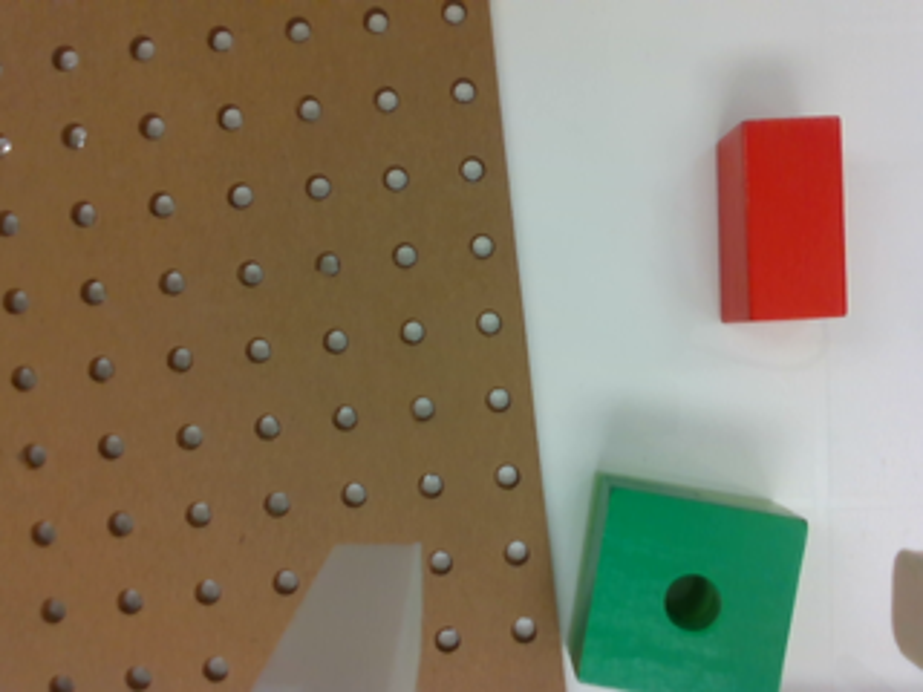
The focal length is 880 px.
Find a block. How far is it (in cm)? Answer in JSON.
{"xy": [690, 598], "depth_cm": 27.2}
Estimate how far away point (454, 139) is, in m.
0.281
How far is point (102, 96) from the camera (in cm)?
28.1
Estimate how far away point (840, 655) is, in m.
0.286
